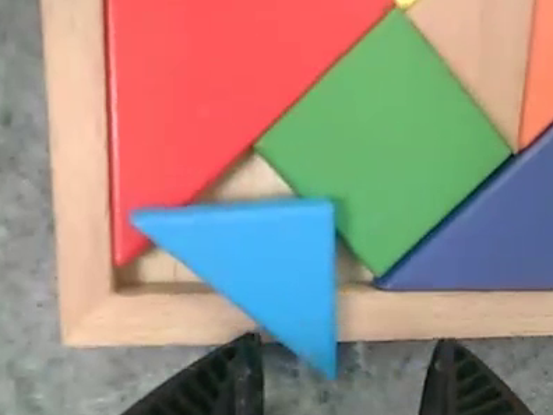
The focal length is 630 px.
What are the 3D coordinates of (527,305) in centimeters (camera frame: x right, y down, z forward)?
(5.3, 2.0, 12.8)

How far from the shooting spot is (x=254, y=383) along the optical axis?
0.12 m

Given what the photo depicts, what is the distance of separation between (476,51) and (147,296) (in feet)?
0.25

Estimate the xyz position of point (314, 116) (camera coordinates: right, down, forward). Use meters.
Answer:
(0.007, -0.017, 0.117)

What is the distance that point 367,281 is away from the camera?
0.13 meters

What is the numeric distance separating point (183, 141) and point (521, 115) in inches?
2.57

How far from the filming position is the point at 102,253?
11.9 cm

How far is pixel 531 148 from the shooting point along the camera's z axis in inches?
4.88

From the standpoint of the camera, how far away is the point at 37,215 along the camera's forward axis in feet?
0.40

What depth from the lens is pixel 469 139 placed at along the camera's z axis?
0.12 meters

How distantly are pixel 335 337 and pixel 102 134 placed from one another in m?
0.06

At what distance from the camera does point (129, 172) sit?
0.374ft

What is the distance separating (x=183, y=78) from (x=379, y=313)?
5.8 cm

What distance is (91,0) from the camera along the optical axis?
0.11 metres
